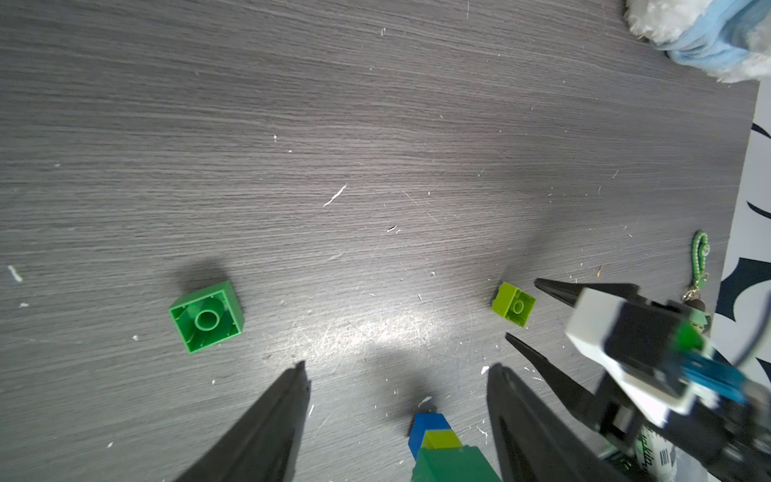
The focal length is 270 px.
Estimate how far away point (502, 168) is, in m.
0.268
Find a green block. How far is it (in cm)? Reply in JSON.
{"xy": [207, 315], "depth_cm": 17.9}
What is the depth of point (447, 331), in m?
0.272
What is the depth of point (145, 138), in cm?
16.7
